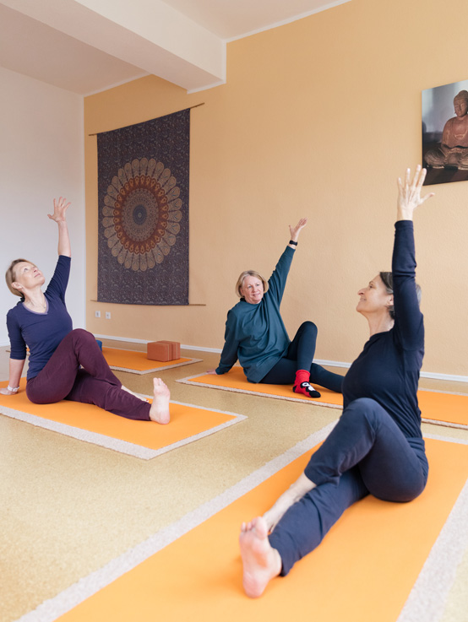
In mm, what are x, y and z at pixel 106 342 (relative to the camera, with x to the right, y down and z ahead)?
(-1491, 367, 5684)

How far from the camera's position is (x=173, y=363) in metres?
4.32

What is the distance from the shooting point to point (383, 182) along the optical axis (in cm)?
392

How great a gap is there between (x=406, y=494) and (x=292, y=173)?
11.1 feet

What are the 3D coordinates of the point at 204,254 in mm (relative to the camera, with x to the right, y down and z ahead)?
(-304, -590, 5051)

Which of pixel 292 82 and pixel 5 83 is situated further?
pixel 5 83

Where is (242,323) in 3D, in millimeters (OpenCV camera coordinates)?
(62, 89, 3412)

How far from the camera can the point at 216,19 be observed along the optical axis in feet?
14.3

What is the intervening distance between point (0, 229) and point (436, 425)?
15.9 ft

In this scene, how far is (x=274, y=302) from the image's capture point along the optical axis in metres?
3.57

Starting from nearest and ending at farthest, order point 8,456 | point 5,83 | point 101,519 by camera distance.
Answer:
point 101,519, point 8,456, point 5,83

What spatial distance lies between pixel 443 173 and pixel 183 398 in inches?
100

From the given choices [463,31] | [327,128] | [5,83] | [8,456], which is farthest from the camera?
[5,83]

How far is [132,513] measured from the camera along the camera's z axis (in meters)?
1.58

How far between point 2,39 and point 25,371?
3.23 m

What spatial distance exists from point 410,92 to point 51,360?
10.8 ft

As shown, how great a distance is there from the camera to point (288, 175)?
4430mm

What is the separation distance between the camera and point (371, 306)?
1726mm

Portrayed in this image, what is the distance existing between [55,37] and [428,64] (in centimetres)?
341

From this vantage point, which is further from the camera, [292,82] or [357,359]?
[292,82]

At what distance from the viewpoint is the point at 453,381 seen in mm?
3670

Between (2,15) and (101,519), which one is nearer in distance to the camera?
(101,519)

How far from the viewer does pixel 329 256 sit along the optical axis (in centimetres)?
421
